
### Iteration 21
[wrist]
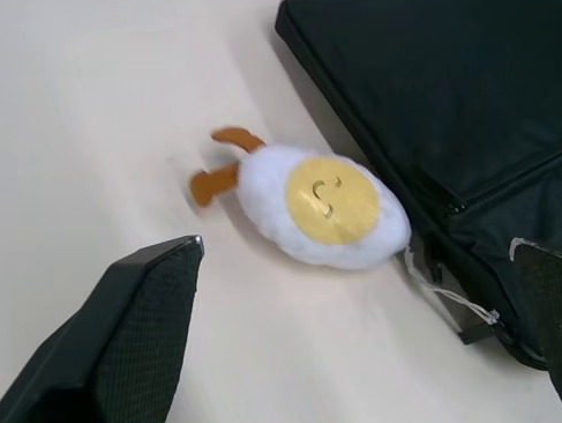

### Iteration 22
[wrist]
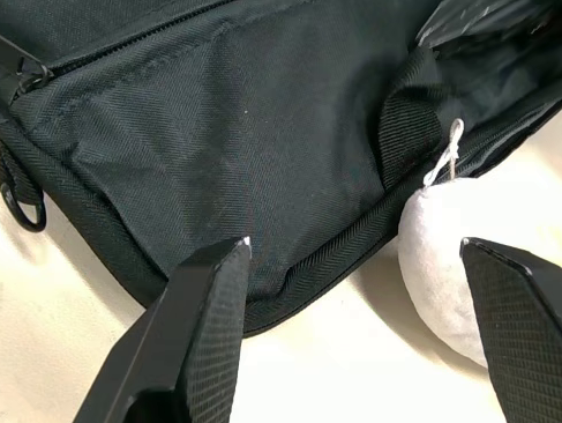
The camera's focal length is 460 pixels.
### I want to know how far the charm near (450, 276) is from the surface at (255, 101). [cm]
9.1 centimetres

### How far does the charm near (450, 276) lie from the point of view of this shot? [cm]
15.5 centimetres

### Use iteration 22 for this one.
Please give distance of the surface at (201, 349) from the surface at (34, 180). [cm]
9.3 centimetres

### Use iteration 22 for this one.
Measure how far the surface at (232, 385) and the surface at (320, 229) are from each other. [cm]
9.4 centimetres

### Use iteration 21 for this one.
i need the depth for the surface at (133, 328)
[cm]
6.9 centimetres

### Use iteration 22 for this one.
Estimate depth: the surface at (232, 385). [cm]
8.4 centimetres

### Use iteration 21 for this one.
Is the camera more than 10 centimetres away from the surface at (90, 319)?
No

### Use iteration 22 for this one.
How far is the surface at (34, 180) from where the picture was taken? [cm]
13.3 centimetres

